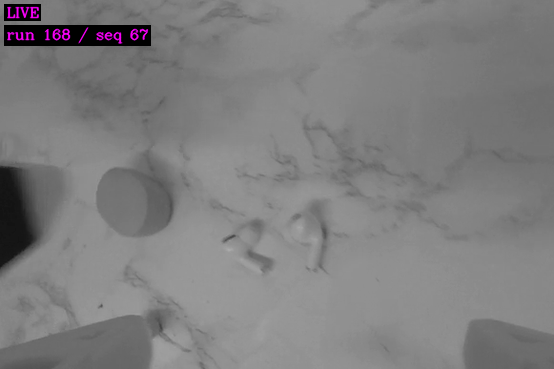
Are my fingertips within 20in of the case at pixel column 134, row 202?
Yes
